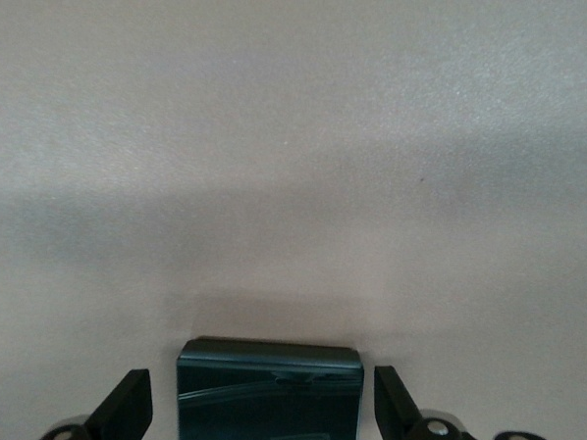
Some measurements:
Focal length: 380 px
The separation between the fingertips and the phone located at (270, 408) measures 0.02 m.
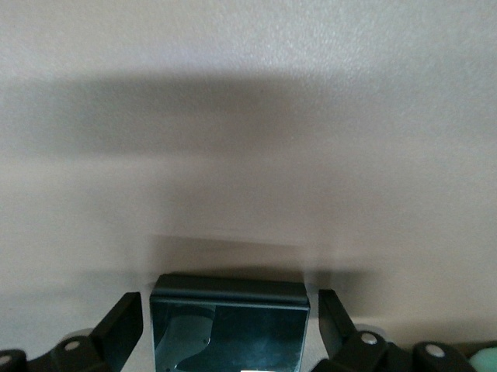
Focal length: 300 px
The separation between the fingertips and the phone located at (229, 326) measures 0.03 m.
